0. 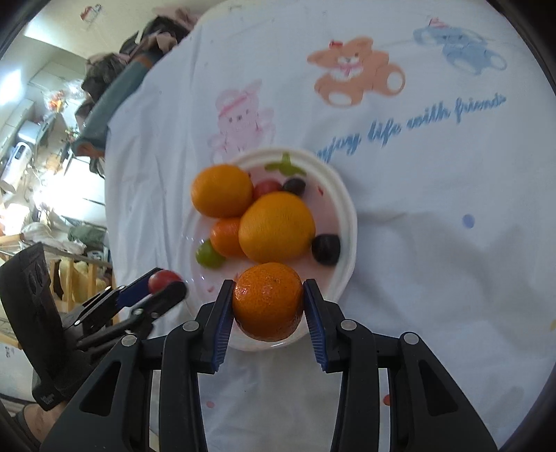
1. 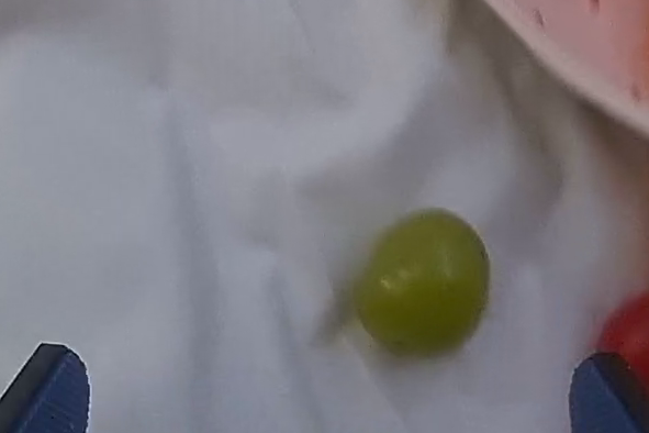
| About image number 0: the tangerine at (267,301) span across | 1.4 inches |
